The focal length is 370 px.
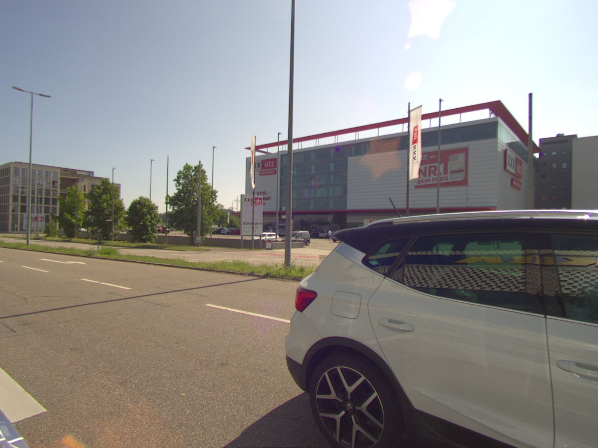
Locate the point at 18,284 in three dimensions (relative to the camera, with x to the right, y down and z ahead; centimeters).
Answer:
(-774, 163, 990)

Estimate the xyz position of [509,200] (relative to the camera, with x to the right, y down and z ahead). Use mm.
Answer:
(1084, -118, 1991)

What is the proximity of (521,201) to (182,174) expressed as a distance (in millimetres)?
46804

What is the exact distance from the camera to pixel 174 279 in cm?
1099

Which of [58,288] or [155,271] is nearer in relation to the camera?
[58,288]

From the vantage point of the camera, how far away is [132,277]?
1113 centimetres

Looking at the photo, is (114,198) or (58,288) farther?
(114,198)

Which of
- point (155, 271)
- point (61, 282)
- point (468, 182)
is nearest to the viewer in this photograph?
point (61, 282)

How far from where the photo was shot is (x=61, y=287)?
30.6 feet

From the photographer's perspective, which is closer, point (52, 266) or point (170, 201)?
point (52, 266)

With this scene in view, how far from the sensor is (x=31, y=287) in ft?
30.6

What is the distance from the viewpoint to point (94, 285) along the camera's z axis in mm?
9641

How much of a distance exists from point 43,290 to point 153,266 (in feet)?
18.1

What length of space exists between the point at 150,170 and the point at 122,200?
739 cm

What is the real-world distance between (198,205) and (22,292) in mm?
34496

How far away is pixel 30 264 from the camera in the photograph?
16.1 meters

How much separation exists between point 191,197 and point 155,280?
34.8 m

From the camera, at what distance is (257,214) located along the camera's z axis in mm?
40584

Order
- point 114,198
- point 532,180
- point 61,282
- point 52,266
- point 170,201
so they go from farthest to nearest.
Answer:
point 114,198 > point 170,201 > point 532,180 > point 52,266 > point 61,282

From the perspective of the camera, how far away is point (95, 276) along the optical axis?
11683 mm

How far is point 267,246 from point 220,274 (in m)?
33.6

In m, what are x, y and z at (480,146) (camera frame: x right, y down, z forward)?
(37.71, -15.70, 80.00)

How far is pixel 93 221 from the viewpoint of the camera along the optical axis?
202 feet
